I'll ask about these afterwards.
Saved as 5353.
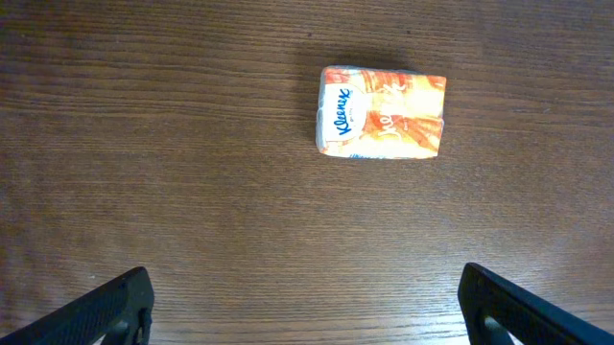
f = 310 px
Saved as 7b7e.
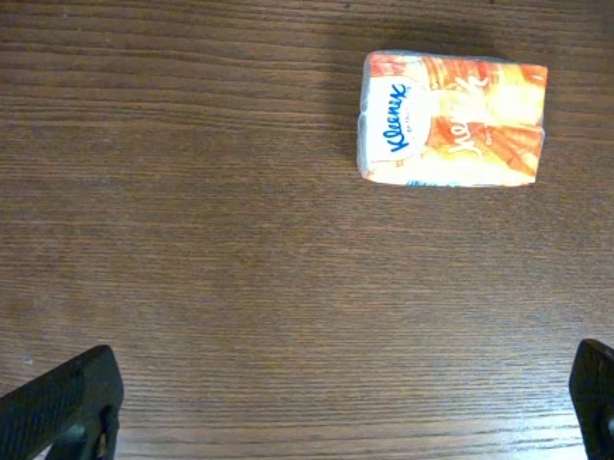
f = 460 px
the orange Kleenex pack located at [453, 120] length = 7.7 centimetres.
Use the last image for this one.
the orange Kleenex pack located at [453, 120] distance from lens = 18.8 centimetres.
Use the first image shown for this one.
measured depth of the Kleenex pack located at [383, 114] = 18.8 centimetres.
